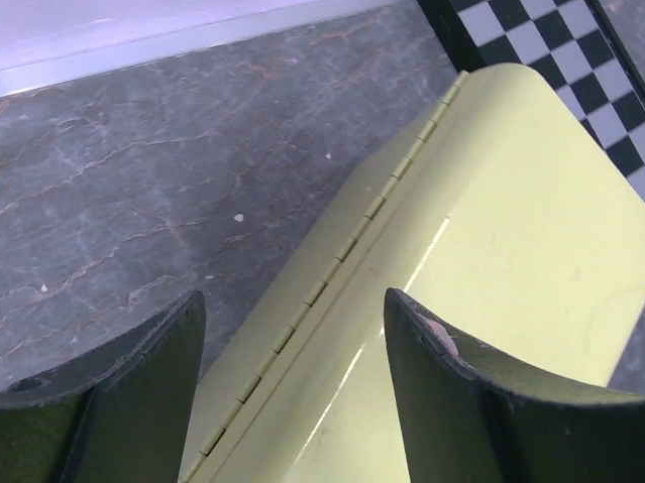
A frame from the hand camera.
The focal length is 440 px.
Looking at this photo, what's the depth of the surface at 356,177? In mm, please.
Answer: 346 mm
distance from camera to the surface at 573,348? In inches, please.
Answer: 8.4 in
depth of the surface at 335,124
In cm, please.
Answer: 39.8 cm
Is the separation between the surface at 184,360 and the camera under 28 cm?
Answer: yes
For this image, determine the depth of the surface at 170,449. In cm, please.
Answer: 10.3 cm
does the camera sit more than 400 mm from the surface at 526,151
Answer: no
